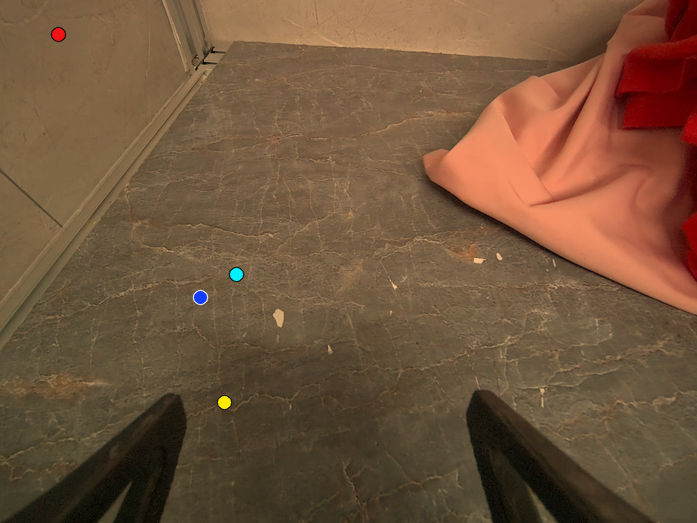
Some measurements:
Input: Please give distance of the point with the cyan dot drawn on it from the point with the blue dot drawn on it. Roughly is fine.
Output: Approximately 24 mm.
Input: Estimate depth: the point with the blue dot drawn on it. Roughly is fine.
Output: 171 mm or so.
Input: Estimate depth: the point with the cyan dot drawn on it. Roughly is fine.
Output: Approximately 180 mm.
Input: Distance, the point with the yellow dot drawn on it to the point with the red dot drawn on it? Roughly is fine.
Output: Looks like 314 mm.
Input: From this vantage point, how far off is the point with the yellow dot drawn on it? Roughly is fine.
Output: That's 143 mm.
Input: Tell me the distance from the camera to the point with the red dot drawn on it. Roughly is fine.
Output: It's roughly 221 mm from the lens.
